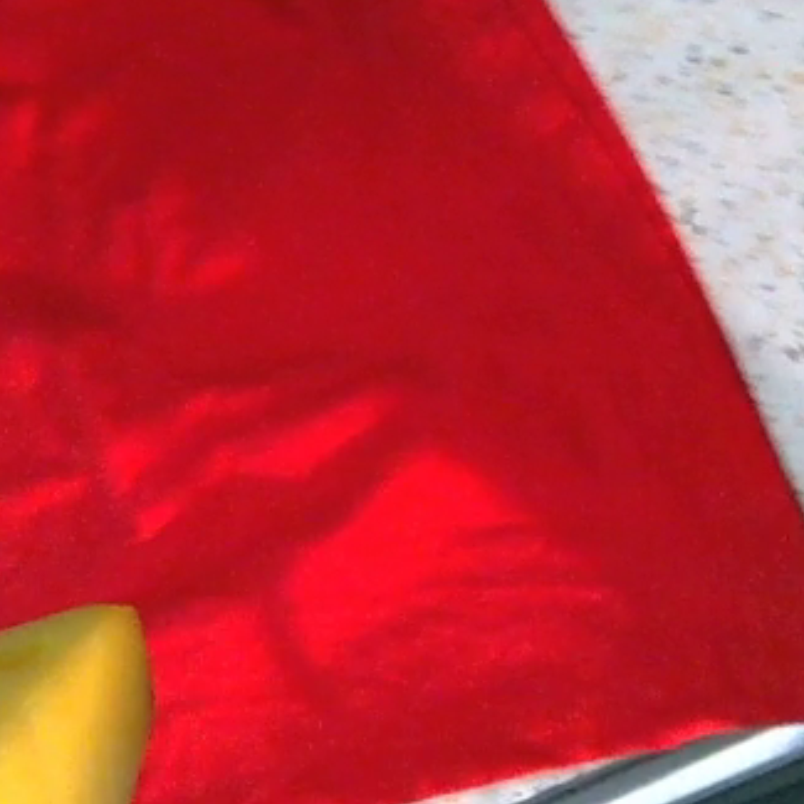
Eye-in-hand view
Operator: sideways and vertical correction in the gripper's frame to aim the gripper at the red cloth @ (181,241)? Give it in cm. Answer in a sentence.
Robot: Shift 8.9 centimeters left and 3.6 centimeters down.
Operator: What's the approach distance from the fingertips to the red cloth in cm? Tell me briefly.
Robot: Around 18.5 centimeters forward.
